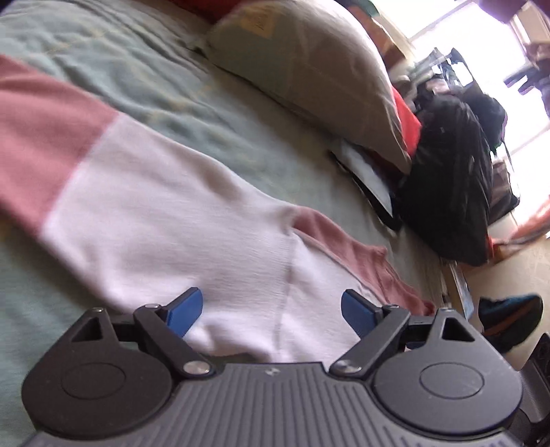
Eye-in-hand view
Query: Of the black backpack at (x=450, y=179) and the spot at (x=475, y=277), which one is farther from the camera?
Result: The spot at (x=475, y=277).
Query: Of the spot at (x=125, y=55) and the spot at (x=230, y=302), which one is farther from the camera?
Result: The spot at (x=125, y=55).
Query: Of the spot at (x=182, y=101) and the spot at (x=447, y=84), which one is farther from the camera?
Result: The spot at (x=447, y=84).
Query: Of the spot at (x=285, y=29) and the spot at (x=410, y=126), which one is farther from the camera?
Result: The spot at (x=410, y=126).
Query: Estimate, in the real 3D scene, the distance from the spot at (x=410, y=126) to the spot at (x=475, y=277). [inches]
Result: 66 in.
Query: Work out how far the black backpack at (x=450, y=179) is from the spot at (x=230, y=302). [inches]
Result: 20 in.
